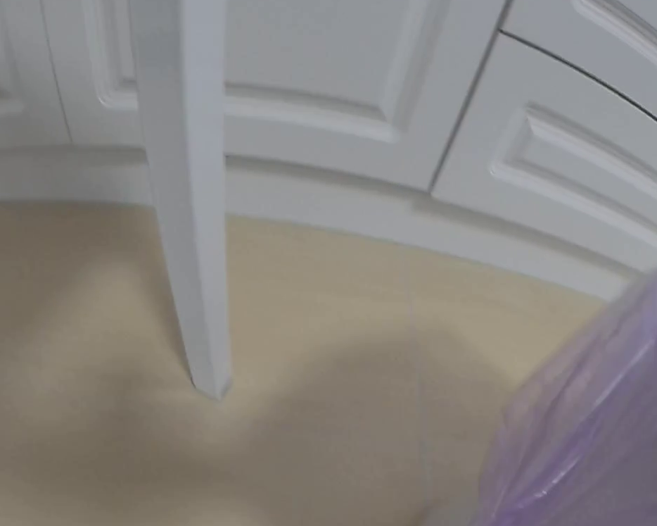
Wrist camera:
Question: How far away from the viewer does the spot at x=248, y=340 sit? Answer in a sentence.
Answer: From where the picture was taken, the spot at x=248, y=340 is about 32.4cm away.

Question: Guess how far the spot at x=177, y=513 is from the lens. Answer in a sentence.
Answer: The distance from the camera to the spot at x=177, y=513 is 20.3cm.

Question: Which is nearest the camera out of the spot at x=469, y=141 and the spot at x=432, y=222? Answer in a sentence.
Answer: Of the spot at x=469, y=141 and the spot at x=432, y=222, the one in front from the camera's view is the spot at x=469, y=141.

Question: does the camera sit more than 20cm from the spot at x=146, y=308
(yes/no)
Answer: Yes

